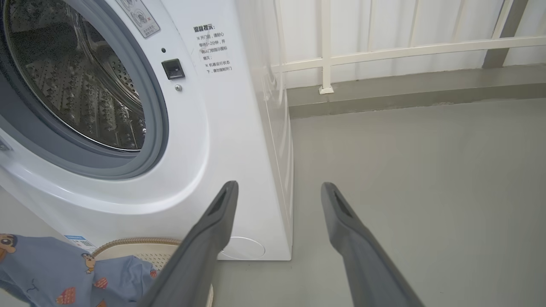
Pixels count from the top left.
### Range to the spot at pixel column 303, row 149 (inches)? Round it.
Approximately 32 in

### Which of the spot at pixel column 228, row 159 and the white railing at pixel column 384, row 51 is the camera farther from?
The white railing at pixel column 384, row 51

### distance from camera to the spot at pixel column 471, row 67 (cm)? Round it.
Approximately 101 cm

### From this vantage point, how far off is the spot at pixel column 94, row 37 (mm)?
Approximately 547 mm

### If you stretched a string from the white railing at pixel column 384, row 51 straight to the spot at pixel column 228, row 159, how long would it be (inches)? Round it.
Approximately 38 in

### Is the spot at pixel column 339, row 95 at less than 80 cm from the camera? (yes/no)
No

